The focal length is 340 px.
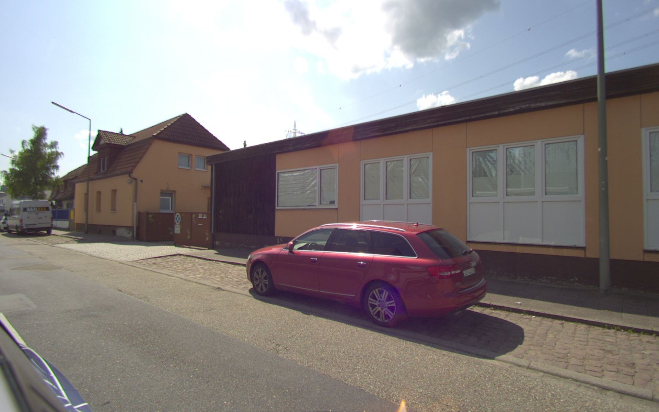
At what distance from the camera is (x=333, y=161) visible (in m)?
10.8

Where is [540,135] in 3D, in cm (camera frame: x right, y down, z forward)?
(454, -142, 720)

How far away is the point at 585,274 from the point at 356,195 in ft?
18.6

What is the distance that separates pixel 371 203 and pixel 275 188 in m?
4.15

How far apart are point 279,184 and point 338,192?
2.78m

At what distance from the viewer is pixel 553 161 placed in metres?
7.10

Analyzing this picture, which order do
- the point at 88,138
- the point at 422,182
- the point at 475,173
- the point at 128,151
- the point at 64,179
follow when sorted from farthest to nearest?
the point at 64,179, the point at 88,138, the point at 128,151, the point at 422,182, the point at 475,173

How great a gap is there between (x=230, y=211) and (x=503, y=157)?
1050cm

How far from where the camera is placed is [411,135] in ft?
29.9

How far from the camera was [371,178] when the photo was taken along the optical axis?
995 centimetres

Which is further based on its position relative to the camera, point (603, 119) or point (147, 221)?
point (147, 221)

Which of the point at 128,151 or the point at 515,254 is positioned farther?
the point at 128,151

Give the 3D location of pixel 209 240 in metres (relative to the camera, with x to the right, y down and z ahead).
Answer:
(-5.18, 1.55, 15.49)

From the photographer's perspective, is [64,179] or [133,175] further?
[64,179]

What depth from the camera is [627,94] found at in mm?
6306

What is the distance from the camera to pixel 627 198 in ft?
20.6

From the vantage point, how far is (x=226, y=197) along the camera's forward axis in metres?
14.6

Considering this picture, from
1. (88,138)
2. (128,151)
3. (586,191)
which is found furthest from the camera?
(88,138)

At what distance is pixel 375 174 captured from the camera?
32.4 ft

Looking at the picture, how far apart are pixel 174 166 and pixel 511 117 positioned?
67.7ft

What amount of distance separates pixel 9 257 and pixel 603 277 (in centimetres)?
1589

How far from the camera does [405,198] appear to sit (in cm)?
918

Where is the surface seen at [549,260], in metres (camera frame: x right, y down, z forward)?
(4.63, 1.11, 7.04)
